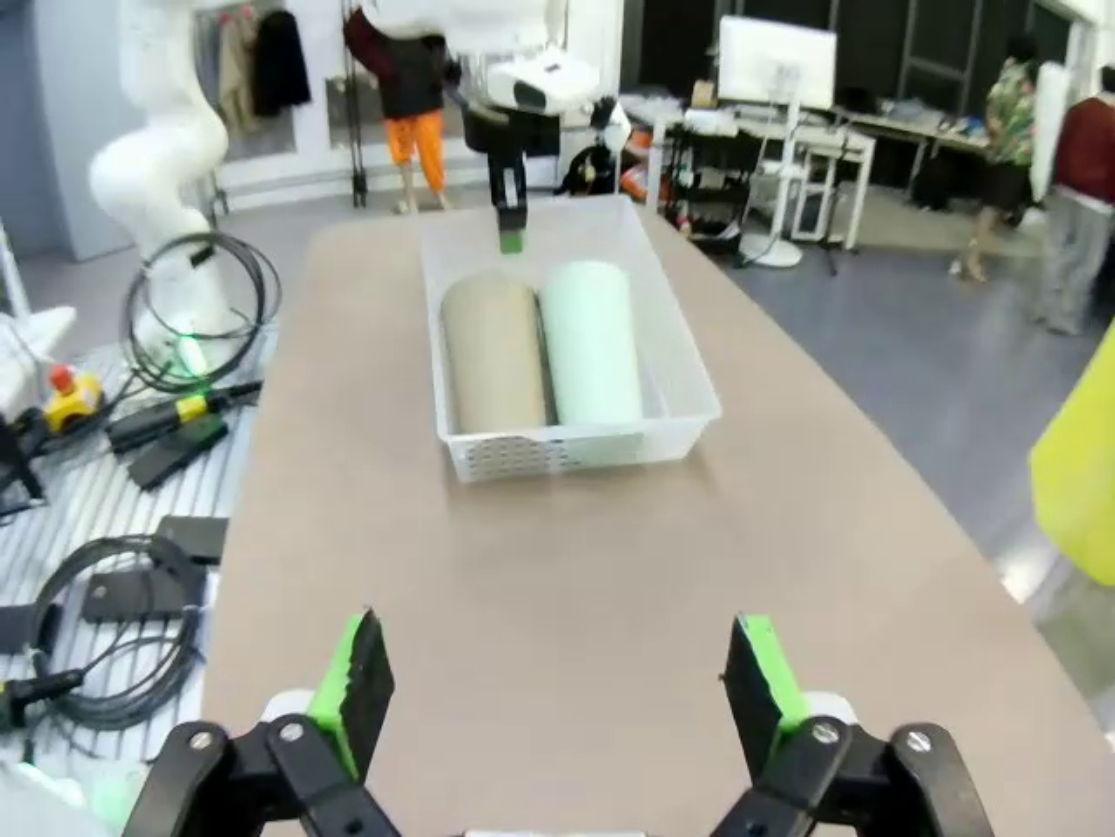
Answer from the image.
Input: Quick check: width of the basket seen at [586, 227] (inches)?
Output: Approx. 8 inches
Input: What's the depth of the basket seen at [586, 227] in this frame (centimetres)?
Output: Approx. 62 centimetres
